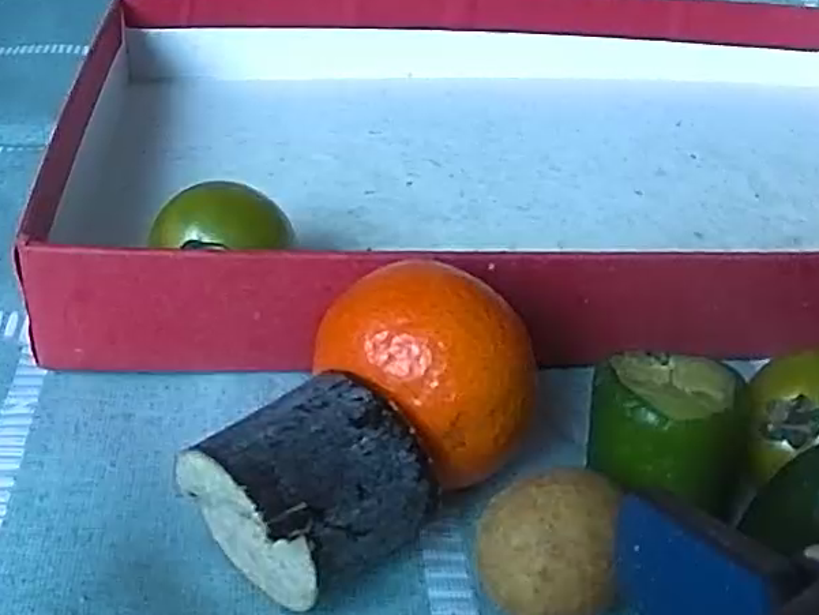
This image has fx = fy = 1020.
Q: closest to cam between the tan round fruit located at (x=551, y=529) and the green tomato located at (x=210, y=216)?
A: tan round fruit
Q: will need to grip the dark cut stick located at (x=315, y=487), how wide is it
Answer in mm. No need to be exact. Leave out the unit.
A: 38
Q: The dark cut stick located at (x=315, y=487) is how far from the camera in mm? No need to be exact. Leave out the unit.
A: 159
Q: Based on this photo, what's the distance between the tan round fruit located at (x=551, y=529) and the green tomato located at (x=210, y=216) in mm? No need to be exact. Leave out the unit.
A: 108
